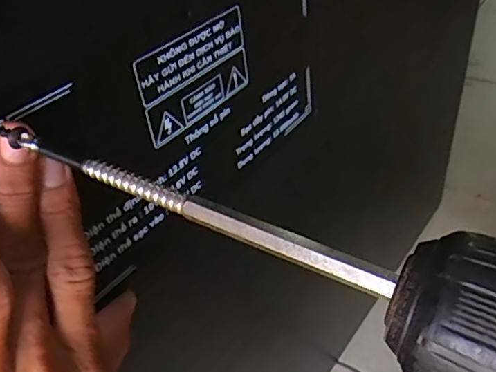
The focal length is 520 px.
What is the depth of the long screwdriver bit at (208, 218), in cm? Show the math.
Edges: (21, 142), (395, 289)
Physical span: about 11.4 cm
Span in pixels = sqrt((395 - 21)^2 + (289 - 142)^2) = 402 px
Distance = focal length * physical span / span in pixels = 520 * 11.4 / 402 = 14.7 cm
